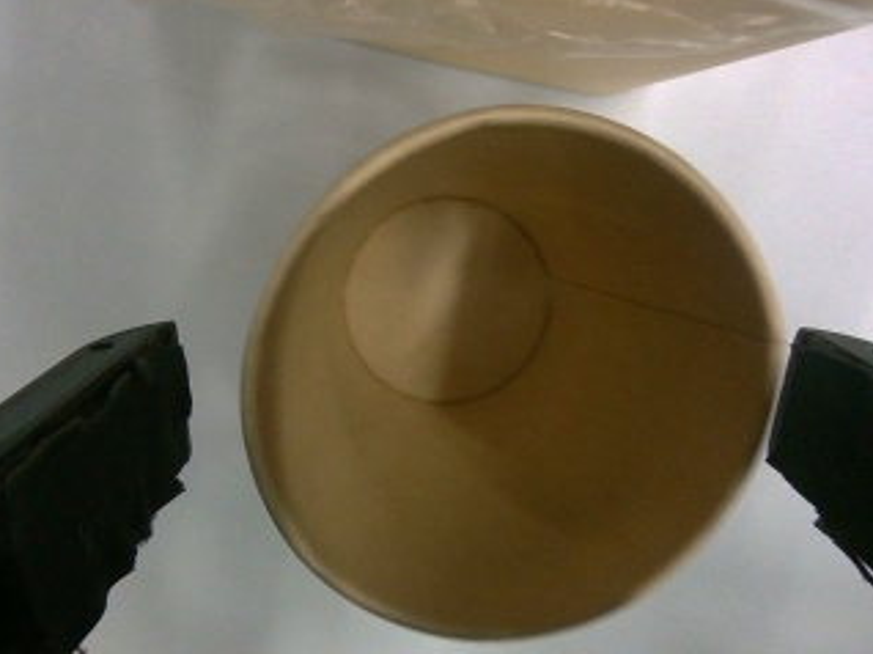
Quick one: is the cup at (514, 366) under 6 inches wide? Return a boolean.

true

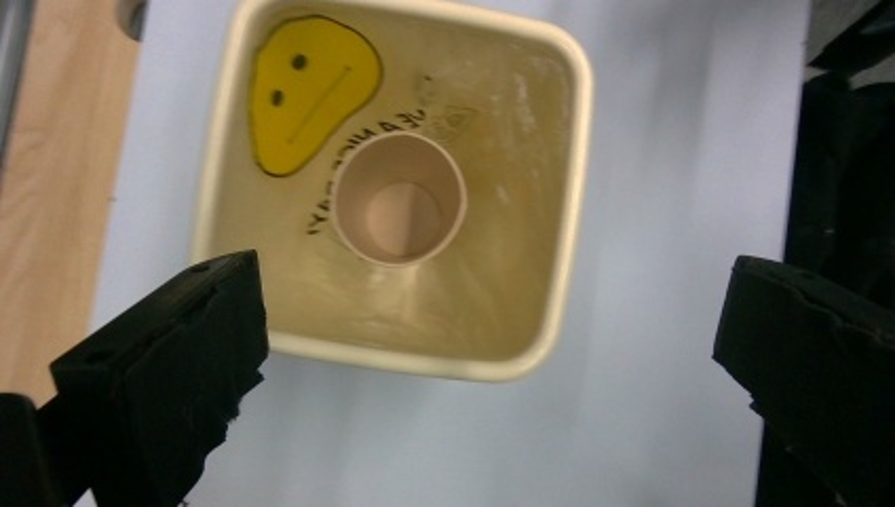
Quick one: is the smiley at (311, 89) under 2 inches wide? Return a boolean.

false

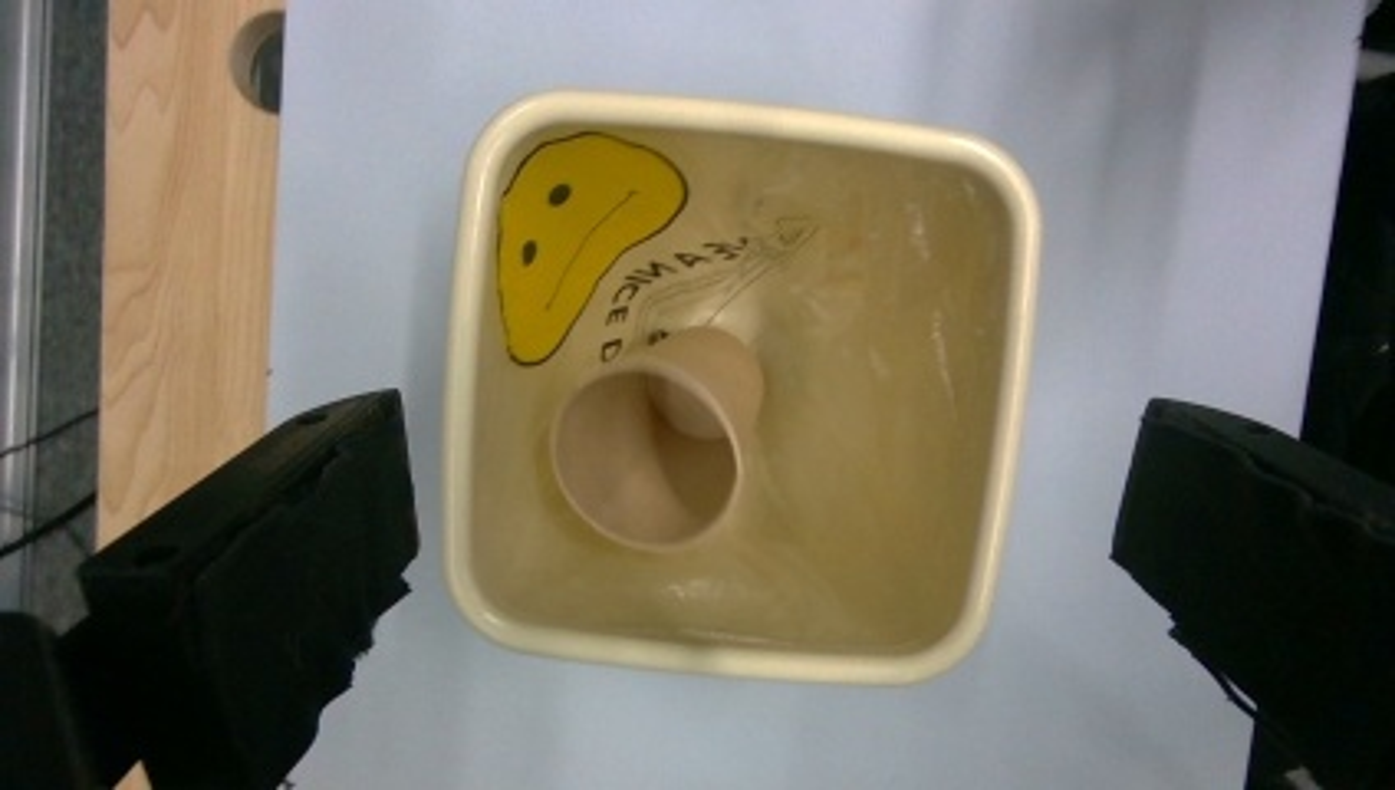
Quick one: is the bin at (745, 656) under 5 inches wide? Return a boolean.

false

